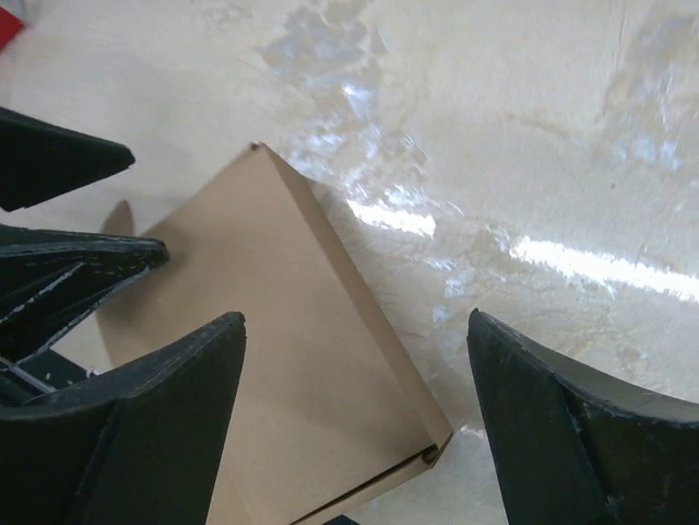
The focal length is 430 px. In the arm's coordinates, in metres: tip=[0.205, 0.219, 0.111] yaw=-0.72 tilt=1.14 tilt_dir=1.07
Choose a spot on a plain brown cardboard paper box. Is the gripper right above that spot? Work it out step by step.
Plain brown cardboard paper box: pixel (339, 421)
Going straight down, the gripper lands at: (427, 335)
Gap right in the image ≈ -0.027 m
Gap up in the image ≈ -0.039 m
Image right, in the arm's axes = (cos(yaw), sin(yaw)) = (cos(-0.72), sin(-0.72)) = (0.752, -0.659)
Image up, in the arm's axes = (-sin(yaw), cos(yaw)) = (0.659, 0.752)
Move = gap right × image right + gap up × image up = -0.027 × (0.752, -0.659) + (-0.039) × (0.659, 0.752) = (-0.046, -0.012) m
Goal = tip + move = (0.205, 0.219) + (-0.046, -0.012) = (0.159, 0.207) m
Distance to move = √((-0.046)² + (-0.012)²) = 0.048 m
Lined up (within 0.02 m)? 0.048 ≥ 0.02, so no
